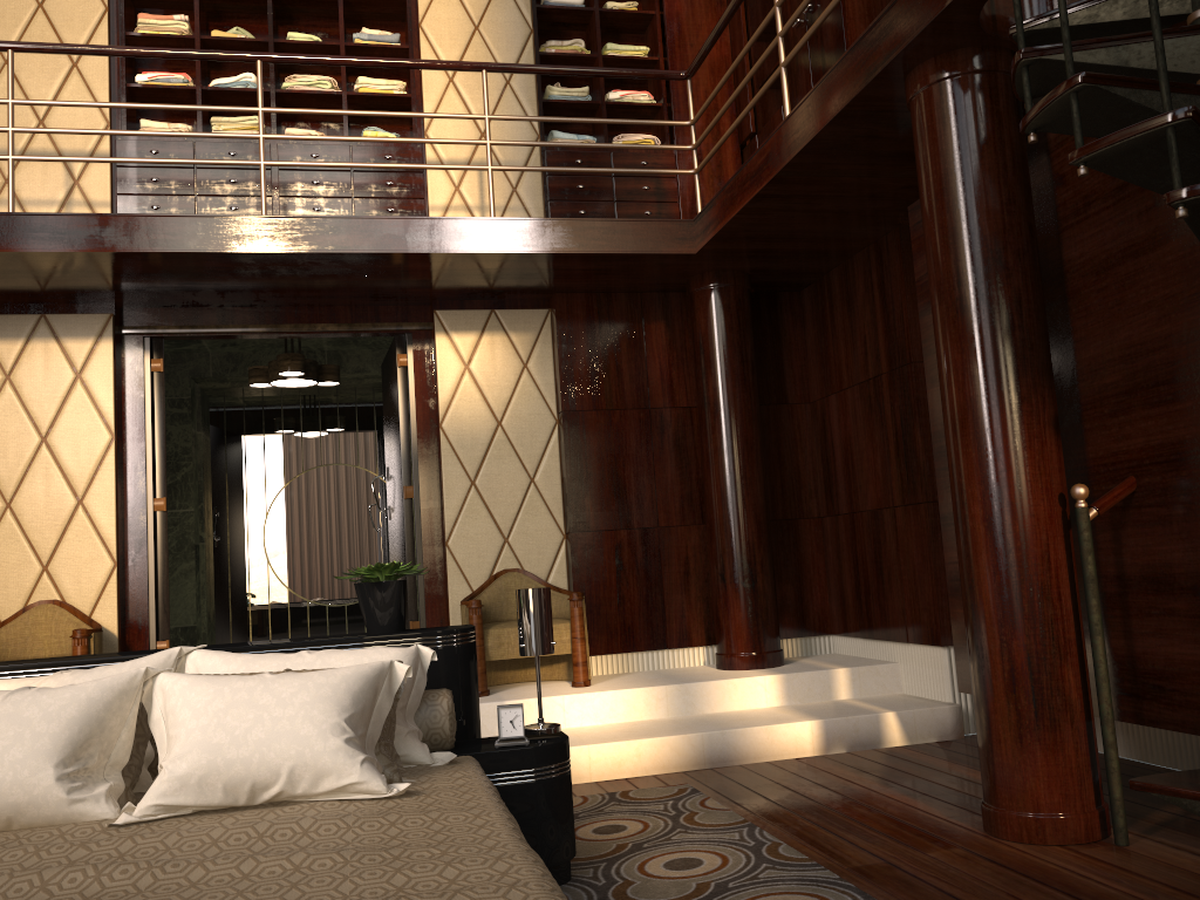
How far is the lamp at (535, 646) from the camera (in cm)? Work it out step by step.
Opposite edges: (532, 587), (543, 733)
True size: about 39.8 cm
Size in the image = sqrt((543 - 532)^2 + (733 - 587)^2) = 146 px
Focal length: about 1040 px
Distance from the camera = focal length * true size / size in the image = 1040 * 39.8 / 146 = 283.5 cm
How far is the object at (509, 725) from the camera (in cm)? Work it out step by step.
Opposite edges: (511, 703), (511, 747)
True size: about 11.1 cm
Size in the image = 747 - 703 = 44 px
Distance from the camera = focal length * true size / size in the image = 1040 * 11.1 / 44 = 262.4 cm
